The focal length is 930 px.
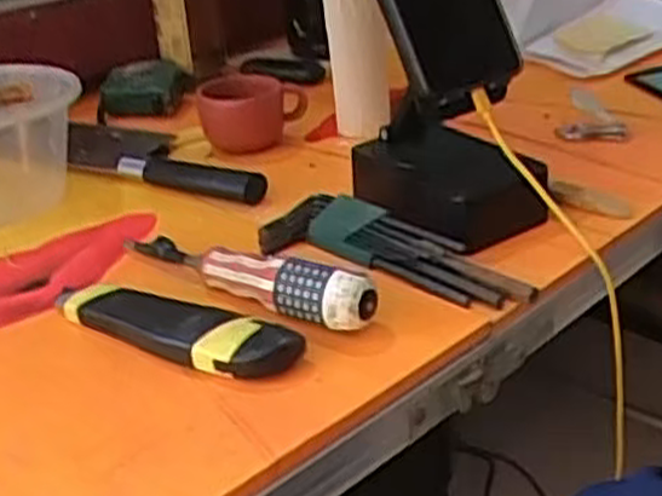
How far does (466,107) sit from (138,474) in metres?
0.277

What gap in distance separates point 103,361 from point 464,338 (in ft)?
0.606

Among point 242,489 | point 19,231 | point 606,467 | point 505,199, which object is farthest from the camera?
point 606,467

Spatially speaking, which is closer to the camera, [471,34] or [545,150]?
[471,34]

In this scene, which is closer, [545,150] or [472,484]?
[545,150]

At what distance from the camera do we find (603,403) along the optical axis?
1235 millimetres

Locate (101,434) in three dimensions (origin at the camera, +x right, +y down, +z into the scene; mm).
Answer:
(-103, 84, 422)

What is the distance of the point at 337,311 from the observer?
0.464 meters

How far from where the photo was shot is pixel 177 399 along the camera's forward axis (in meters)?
0.441

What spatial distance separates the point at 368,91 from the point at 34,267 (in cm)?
35.9

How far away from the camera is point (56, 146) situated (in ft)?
2.210

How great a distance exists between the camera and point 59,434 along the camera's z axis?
424 mm

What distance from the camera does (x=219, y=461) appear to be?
1.331 feet

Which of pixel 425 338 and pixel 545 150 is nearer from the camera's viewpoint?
pixel 425 338

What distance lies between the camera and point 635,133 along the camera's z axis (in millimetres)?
694

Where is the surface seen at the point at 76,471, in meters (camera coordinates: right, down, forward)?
(-0.108, 0.095, 0.401)

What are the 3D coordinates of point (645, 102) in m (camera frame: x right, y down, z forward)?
(0.251, -0.116, 0.732)

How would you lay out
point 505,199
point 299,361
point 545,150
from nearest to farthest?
1. point 299,361
2. point 505,199
3. point 545,150

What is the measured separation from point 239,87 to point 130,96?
123 mm

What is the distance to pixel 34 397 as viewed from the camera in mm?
451

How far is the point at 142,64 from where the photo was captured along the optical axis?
79.4 centimetres

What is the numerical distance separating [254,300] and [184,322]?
4.0cm

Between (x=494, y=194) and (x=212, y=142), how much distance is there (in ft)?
0.903
